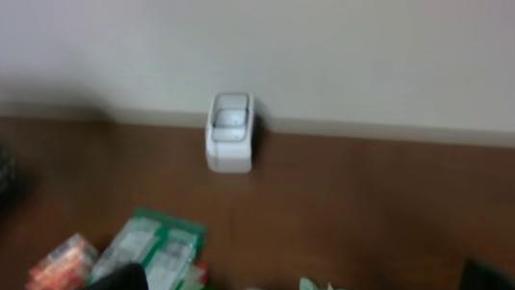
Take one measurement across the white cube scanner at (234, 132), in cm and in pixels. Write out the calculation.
Actual span ≈ 9.5 cm
Edges: (205, 131), (252, 134)
Apparent span = sqrt((252 - 205)^2 + (134 - 131)^2) = 47 px
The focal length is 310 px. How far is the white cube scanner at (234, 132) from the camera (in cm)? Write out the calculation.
Distance from the camera = focal length * actual span / apparent span = 310 * 9.5 / 47 = 62.7 cm
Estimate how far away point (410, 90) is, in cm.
60.8
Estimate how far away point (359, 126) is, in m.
0.686
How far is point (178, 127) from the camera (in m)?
0.743
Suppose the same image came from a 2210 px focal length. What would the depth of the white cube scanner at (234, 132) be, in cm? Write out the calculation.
Distance from the camera = focal length * actual span / apparent span = 2210 * 9.5 / 47 = 446.7 cm
